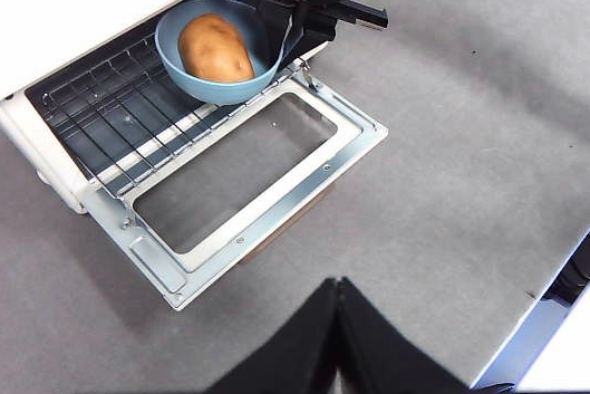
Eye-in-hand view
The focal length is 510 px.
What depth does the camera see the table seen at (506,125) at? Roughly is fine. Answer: roughly 634 millimeters
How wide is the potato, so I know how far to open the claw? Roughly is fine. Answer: roughly 65 millimeters
